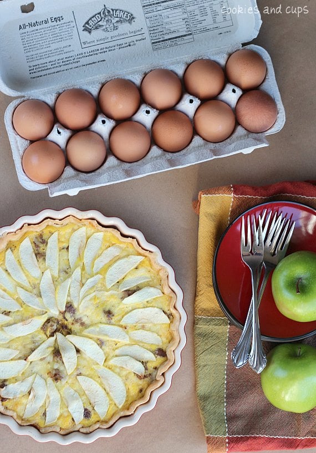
How far does the fork handle located at [248, 328] lie from the point of view of this shot?
a: 764mm
b: 3343mm
c: 1598mm
d: 6995mm
Answer: a
Quick one: depth of the apple slice located at [146, 316]?
a: 428mm
b: 776mm
c: 1407mm
d: 236mm
Answer: b
Can you estimate how far the apple slice located at [146, 316] is from the brown egg located at [43, 161]?
a: 201mm
b: 417mm
c: 1793mm
d: 865mm
Answer: a
Work out how far the fork handle located at [248, 328] is from the surface at [163, 115].
a: 249mm
b: 78mm
c: 139mm
d: 43mm
Answer: a
Please tell me the depth of the brown egg located at [43, 161] as seen from the camera.
a: 748mm
b: 2025mm
c: 1231mm
d: 454mm
Answer: a
Estimate, in the real 3D scene, the distance from the silver fork located at [248, 327] to the surface at [279, 71].
a: 305mm
b: 140mm
Answer: a
Estimate the camera's range to the surface at [228, 207].
a: 402mm
b: 807mm
c: 201mm
Answer: b
Report the point-to-point distance between the surface at [228, 207] and the surface at [162, 303].
a: 81mm
b: 49mm
c: 133mm
Answer: c
